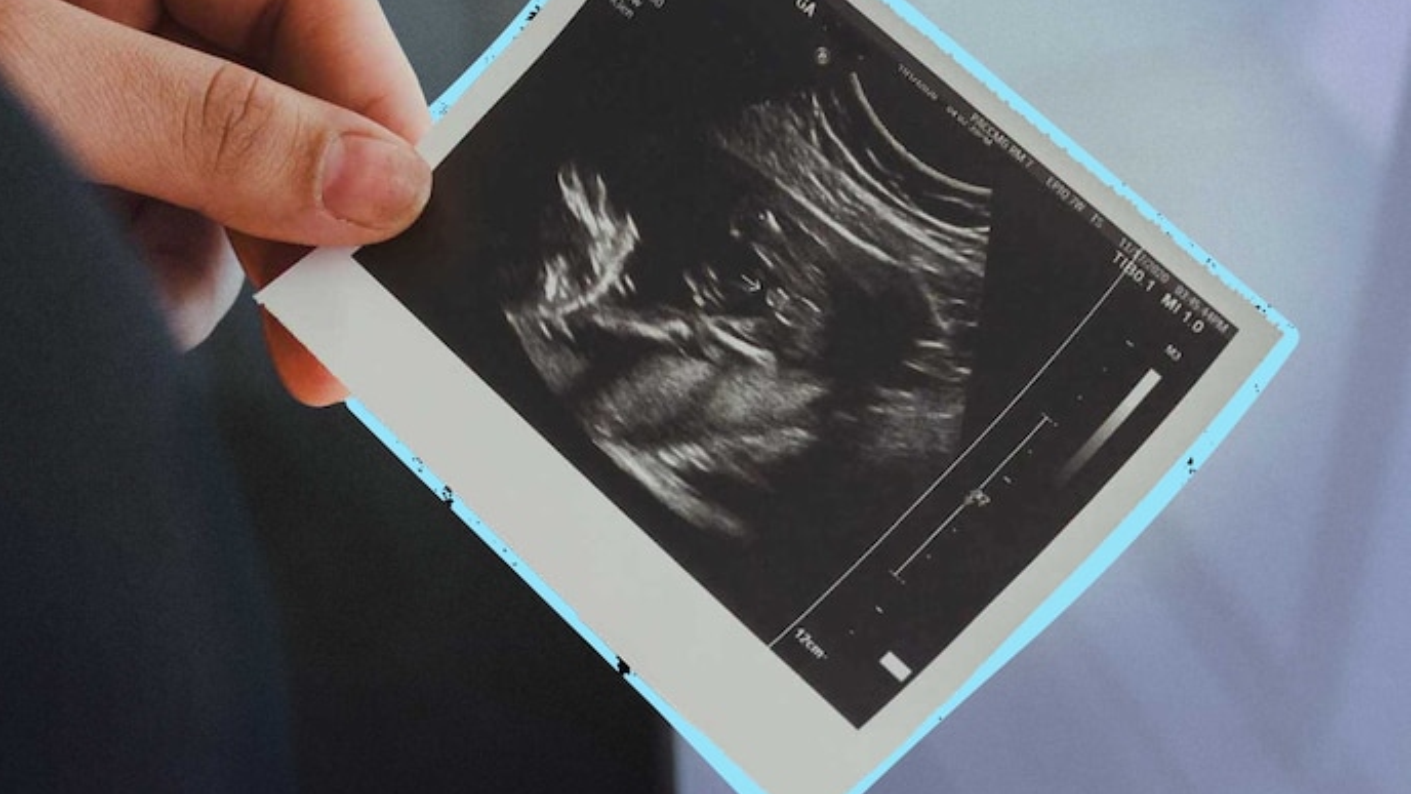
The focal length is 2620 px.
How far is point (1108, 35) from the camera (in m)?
0.413
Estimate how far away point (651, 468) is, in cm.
36.0
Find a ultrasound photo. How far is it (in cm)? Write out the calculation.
Position in the image: (786, 302)
Edge pixels: (540, 56), (1038, 548)
Size in pixels = sqrt((1038 - 540)^2 + (548 - 56)^2) = 700 px
Real size: about 9.7 cm
Depth = focal length * real size / size in pixels = 2620 * 9.7 / 700 = 36.3 cm
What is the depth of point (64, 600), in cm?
36.8
